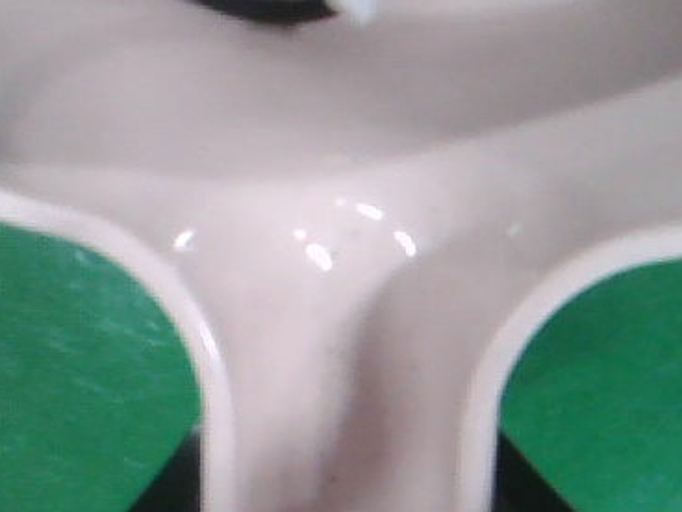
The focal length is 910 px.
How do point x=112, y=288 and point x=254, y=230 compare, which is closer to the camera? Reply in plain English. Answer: Of the two, point x=112, y=288 and point x=254, y=230, the one nearest the camera is point x=254, y=230.
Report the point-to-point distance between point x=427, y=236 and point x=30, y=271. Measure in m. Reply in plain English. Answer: The estimated distance from point x=30, y=271 to point x=427, y=236 is 0.102 m.
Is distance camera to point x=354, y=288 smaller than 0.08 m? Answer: no
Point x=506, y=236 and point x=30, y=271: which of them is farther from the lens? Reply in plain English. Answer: Depth comparison of point x=506, y=236 and point x=30, y=271: the farther is point x=30, y=271.
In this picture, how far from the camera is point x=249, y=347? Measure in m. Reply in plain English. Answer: In camera coordinates, point x=249, y=347 has a depth of 0.113 m.
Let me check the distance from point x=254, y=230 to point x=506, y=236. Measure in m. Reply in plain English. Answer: The 3D distance between point x=254, y=230 and point x=506, y=236 comes to 0.034 m.
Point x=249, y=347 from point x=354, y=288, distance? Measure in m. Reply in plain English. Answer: Going straight from point x=249, y=347 to point x=354, y=288 covers 0.016 m.
